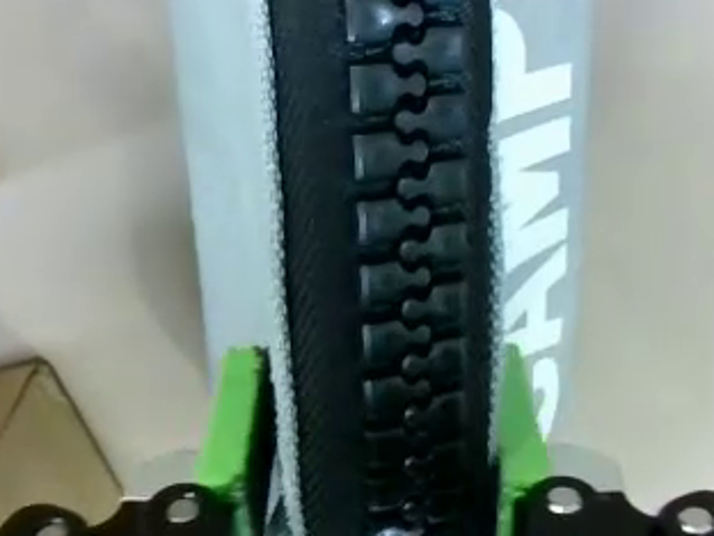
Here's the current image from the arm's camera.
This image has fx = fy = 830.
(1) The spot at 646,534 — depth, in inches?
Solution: 3.9
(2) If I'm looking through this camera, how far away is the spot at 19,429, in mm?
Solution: 195
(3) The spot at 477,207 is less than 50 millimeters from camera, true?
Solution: No
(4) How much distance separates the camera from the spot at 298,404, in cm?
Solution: 10.7
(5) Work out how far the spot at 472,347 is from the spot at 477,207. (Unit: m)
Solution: 0.018
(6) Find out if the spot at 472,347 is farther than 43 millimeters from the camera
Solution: Yes
